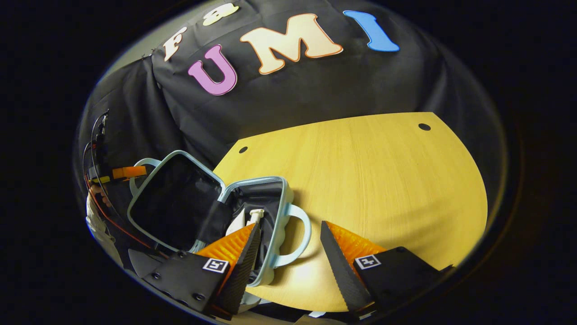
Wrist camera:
Need depth of the spot at pixel [392, 157] from the camera.
A: 74.2 centimeters
B: 36.5 centimeters
B: 36.5 centimeters
How far off is the spot at pixel [322, 214] from whoever took this picture?
A: 33.6 centimeters
B: 19.0 centimeters
A: 33.6 centimeters
Is the spot at pixel [203, 177] further back in the scene than the spot at pixel [286, 117]?
A: No
B: Yes
A: No
How far is the spot at pixel [264, 215] to the spot at pixel [322, 214]?
A: 10.5 centimeters
B: 34.1 centimeters
C: 15.6 centimeters
D: 23.1 centimeters
C: 15.6 centimeters
